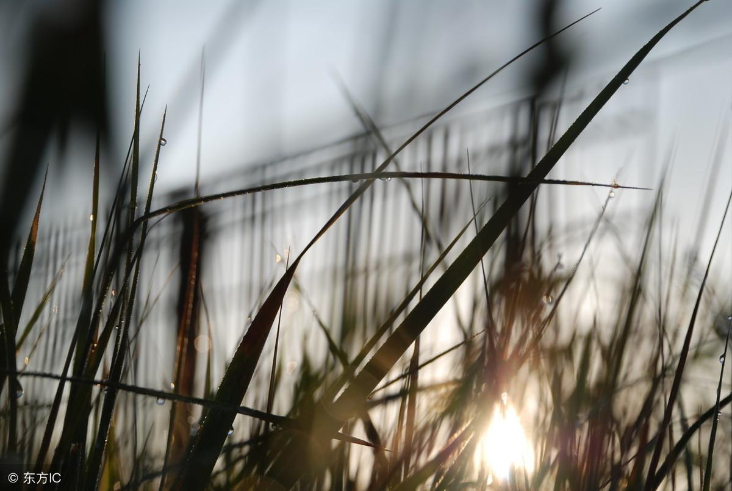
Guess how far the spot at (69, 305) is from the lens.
Approximately 34.7 cm.
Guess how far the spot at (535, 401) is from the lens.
Approximately 33.5 cm.
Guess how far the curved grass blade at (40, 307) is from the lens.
Approximately 24.3 cm.
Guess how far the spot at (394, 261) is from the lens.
Approximately 35.6 cm.
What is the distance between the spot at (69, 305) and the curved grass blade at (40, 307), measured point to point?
Approximately 10.7 cm.
